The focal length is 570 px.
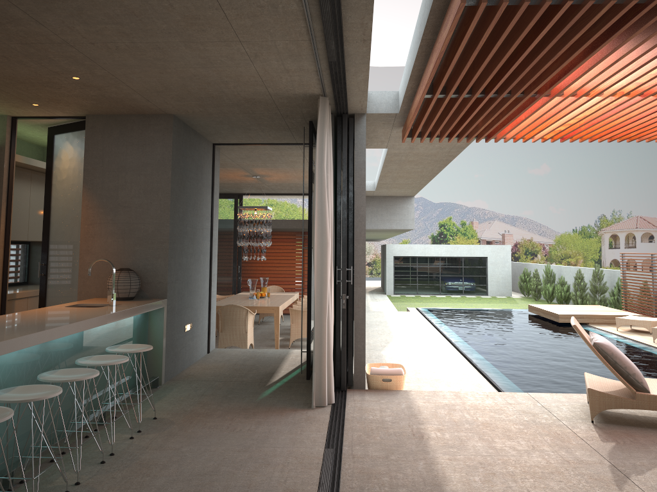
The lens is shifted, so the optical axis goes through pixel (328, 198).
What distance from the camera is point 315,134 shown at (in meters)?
7.02

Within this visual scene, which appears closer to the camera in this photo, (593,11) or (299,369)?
(593,11)

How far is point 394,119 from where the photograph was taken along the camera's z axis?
653 cm

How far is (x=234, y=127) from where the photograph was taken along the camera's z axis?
276 inches

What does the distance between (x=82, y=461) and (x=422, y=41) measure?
12.3 feet

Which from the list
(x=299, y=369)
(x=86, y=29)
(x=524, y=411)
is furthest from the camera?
(x=299, y=369)

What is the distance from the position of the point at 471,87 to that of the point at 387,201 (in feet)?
36.0

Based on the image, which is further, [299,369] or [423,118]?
[299,369]

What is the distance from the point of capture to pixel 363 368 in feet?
19.7

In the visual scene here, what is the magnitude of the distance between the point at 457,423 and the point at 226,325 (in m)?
5.04

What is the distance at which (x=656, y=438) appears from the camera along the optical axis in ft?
14.7

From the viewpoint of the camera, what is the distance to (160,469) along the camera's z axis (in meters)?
3.72

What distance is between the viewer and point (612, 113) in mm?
5431

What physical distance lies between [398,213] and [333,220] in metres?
9.86

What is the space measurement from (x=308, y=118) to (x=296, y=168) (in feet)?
13.3

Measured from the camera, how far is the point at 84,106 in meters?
6.02

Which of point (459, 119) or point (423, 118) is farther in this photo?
point (459, 119)

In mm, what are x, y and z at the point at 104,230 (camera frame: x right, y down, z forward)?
(-2476, 353, 6278)

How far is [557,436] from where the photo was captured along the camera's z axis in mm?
4509

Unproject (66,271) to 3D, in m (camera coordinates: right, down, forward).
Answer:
(-3.07, 0.86, 6.63)

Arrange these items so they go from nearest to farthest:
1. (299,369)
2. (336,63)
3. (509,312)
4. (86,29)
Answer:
(86,29), (336,63), (299,369), (509,312)

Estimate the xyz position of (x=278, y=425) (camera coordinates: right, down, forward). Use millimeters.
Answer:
(-416, 1874, 4684)

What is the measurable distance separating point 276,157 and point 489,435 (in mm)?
5878
